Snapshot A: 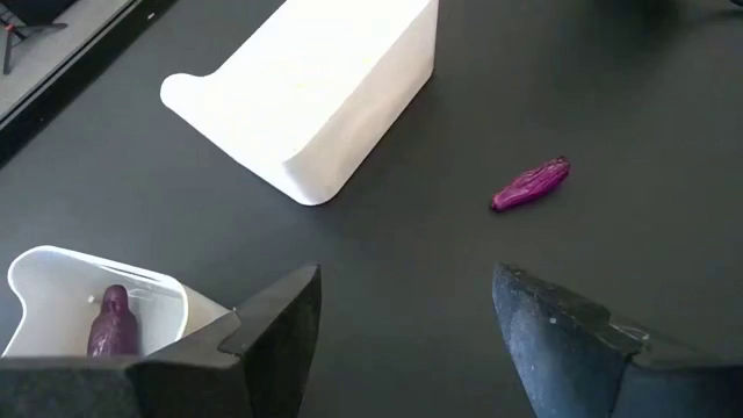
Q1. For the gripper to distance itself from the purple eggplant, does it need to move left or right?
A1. left

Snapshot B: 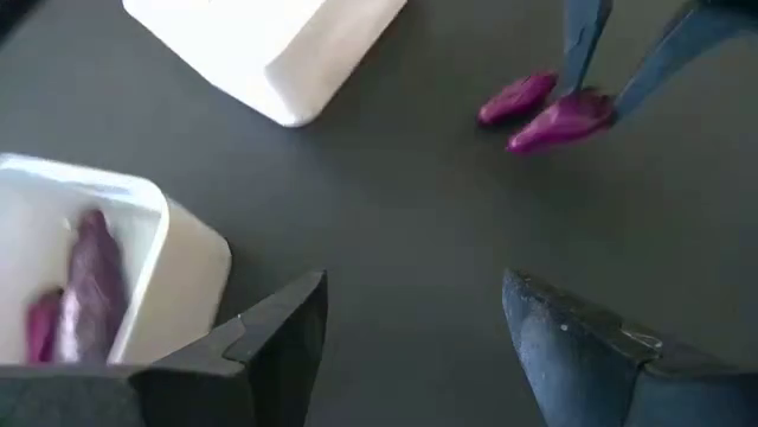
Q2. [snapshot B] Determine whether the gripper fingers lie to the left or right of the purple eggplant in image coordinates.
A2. right

